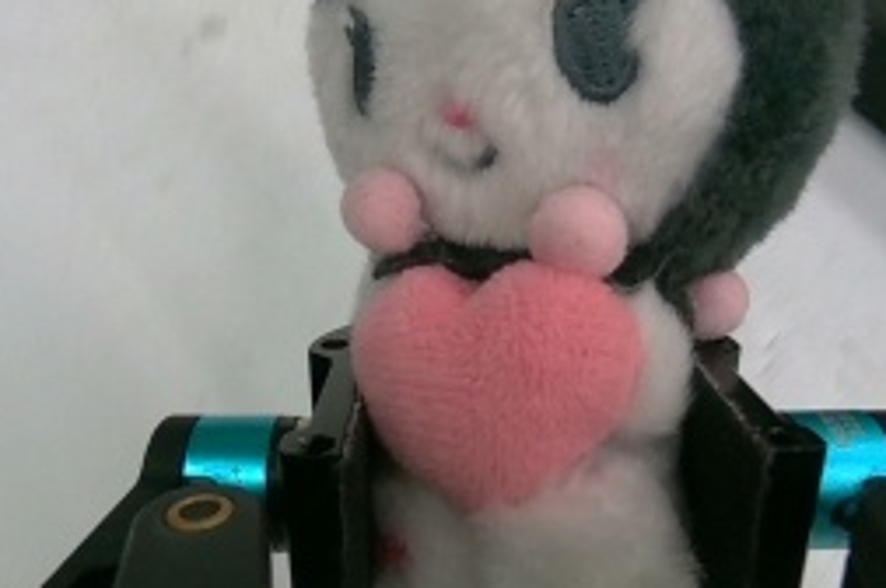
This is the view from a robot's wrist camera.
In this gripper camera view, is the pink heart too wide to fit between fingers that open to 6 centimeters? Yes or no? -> No.
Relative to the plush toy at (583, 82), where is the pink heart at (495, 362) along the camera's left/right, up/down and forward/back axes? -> Left: 1 centimeter, then down: 3 centimeters, then forward: 0 centimeters.
